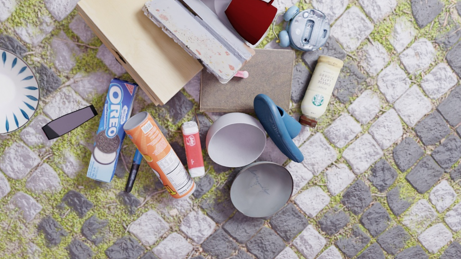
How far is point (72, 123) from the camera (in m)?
0.85
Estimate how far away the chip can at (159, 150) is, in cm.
84.0
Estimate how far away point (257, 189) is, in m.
0.88
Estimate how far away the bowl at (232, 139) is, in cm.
86.1
